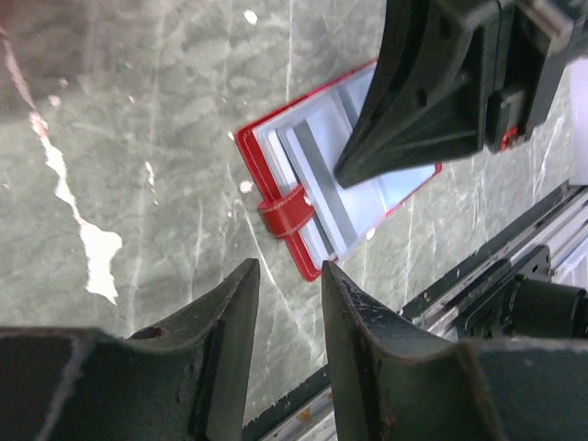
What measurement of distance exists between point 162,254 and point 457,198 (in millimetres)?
268

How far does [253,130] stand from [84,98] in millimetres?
82

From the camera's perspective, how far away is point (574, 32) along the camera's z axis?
0.110m

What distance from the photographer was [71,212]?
0.156m

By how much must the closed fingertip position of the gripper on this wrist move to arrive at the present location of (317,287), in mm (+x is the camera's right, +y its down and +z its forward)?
(15, 24, 89)

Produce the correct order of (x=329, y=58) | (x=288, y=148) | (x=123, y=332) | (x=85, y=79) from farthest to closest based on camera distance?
(x=329, y=58), (x=288, y=148), (x=85, y=79), (x=123, y=332)

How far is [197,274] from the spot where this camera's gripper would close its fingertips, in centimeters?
6.6

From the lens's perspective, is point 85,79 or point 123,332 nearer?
point 123,332

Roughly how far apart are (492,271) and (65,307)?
389 millimetres

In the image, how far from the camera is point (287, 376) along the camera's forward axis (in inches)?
8.98

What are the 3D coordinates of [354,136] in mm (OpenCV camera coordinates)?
(33, -47, 197)

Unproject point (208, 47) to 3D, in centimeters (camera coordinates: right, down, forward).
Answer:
(-4.4, -9.2, 18.7)

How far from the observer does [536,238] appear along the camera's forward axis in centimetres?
44.0

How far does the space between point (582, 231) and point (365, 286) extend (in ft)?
1.902

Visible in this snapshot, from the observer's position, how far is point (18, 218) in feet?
0.476

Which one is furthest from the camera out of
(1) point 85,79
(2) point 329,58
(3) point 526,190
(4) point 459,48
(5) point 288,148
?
(3) point 526,190

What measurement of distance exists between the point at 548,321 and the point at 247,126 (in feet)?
1.107

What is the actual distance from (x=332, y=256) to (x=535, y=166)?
0.340m

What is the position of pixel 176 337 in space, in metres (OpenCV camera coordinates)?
(-0.026, 0.026, 0.081)

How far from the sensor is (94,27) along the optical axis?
6.17 inches

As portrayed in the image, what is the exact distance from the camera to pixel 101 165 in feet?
0.529

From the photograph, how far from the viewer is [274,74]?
21.1cm

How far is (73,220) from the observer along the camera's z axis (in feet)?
0.513

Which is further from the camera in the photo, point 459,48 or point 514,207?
point 514,207

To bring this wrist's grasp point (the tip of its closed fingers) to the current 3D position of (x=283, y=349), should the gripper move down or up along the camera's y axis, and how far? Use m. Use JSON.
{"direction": "down", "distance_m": 0.061}

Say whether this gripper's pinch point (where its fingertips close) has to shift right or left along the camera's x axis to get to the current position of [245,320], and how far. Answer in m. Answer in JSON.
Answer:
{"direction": "left", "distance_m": 0.018}

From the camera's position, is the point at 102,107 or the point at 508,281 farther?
the point at 508,281
